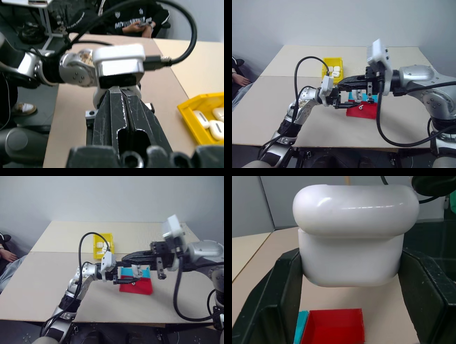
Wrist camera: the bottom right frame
Q1. Depth reading at the white case at (355, 241) in millimeters?
A1. About 82 millimeters.

Q2. What gripper opening do I need for the white case at (355, 241) in millimeters?
A2. Best guess: 47 millimeters.

